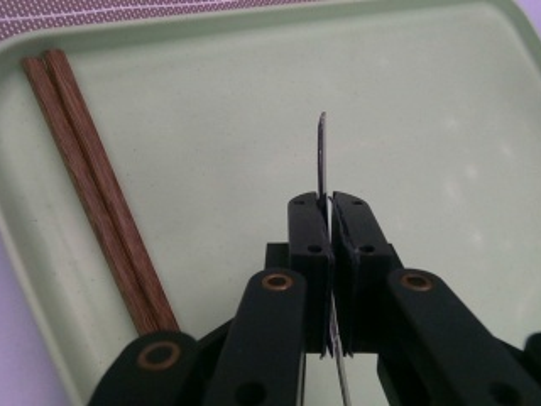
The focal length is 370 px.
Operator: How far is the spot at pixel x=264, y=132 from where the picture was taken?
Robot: Approximately 6.8 in
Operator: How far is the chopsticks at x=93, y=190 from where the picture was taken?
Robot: Approximately 5.3 in
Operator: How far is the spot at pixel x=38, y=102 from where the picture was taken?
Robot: Approximately 5.4 in
